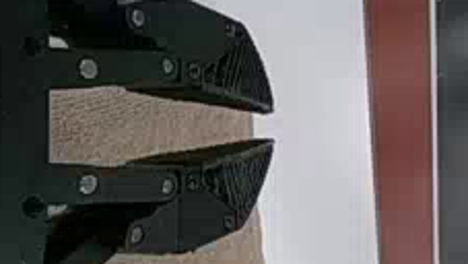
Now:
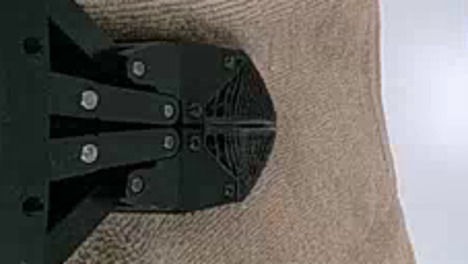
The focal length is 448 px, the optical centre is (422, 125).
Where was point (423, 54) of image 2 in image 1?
[310, 113]
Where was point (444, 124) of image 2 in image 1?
[326, 173]
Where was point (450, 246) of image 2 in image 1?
out of view
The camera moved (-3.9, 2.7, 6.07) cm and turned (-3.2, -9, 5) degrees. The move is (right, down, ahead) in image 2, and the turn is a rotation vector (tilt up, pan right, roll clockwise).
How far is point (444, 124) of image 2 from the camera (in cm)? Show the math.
In image 1: (326, 173)
Lens distortion: small
With the camera's turn undone = (326, 173) rotated by (3.2, 9, -5) degrees = (401, 152)
Parallax in x = 401 - 444 = -43 px
Pixels from centre = 401 - 422 = -21 px
Depth = (focal length * move right - pixels from centre * move ahead) / parallax = (448 * (-3.9) - (-21) * 6.07) / (-43) = (-1747.2 - (-127.47)) / (-43) = -1619.73 / (-43) = 37.7 cm
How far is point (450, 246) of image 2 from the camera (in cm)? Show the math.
In image 1: out of view, so can't triangulate
Depth by eye ≈ 39.9 cm
